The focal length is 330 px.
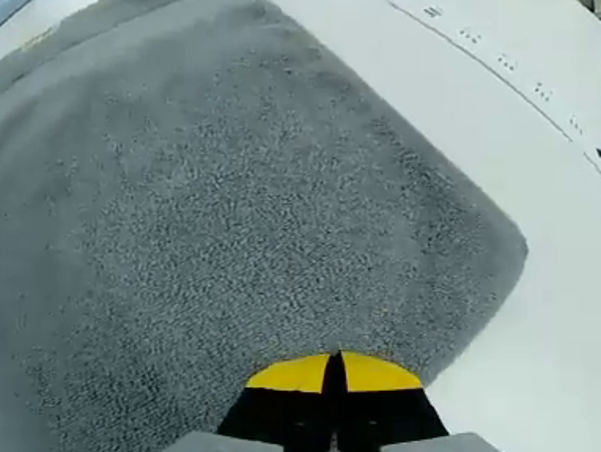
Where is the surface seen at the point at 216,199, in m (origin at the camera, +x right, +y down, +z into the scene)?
(-0.036, -0.011, 0.140)

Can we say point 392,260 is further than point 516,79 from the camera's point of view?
No

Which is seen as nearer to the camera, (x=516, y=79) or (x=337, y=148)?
(x=337, y=148)

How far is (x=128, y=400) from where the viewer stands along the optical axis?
0.103m

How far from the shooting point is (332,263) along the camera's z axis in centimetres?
13.1

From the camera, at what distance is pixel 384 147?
0.511ft

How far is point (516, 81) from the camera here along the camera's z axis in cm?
21.4

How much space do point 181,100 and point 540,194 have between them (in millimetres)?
219

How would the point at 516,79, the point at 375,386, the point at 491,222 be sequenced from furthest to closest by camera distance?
the point at 516,79
the point at 491,222
the point at 375,386

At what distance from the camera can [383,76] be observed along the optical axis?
0.636 ft

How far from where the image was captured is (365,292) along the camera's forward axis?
126 mm

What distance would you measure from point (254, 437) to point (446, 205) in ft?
0.408

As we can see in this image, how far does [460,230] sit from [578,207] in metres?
0.120

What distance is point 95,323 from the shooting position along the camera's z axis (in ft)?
0.372

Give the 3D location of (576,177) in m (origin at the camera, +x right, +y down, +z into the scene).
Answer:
(0.199, -0.033, 0.178)

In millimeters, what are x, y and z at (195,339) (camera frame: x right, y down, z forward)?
(-39, 42, 115)

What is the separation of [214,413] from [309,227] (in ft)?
0.271

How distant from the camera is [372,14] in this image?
22.8cm

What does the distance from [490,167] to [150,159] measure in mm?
185

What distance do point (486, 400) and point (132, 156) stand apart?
0.662 ft

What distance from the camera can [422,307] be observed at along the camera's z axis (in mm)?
123

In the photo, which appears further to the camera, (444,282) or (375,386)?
(444,282)

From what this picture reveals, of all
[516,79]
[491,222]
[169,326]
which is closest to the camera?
[169,326]
